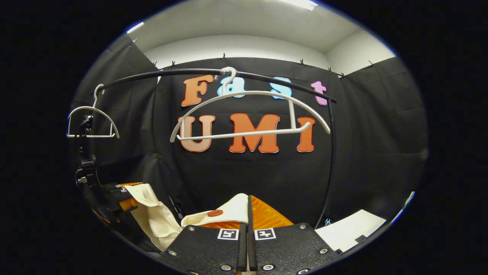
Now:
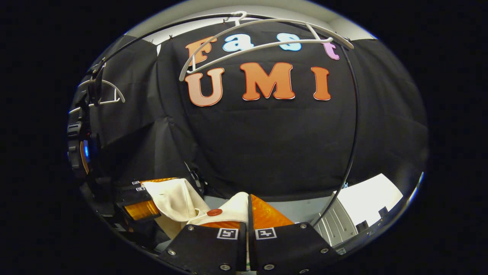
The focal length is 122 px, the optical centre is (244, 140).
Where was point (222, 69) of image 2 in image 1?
[213, 117]
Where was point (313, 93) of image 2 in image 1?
[297, 146]
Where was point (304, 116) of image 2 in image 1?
[286, 167]
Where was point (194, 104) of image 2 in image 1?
[184, 148]
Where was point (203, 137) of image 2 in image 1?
[189, 178]
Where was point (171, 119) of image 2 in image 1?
[160, 156]
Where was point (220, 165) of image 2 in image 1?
[202, 206]
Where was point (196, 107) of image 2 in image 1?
[185, 151]
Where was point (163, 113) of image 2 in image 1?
[154, 148]
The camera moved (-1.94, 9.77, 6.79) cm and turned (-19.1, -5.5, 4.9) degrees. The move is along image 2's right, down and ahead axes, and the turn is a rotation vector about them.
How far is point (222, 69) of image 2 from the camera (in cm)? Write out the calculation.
Match in image 1: (213, 117)
Lens distortion: too large to triangulate
Estimated depth ≈ 65.2 cm
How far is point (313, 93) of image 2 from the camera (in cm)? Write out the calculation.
Match in image 1: (297, 146)
Lens distortion: too large to triangulate
Estimated depth ≈ 65.0 cm
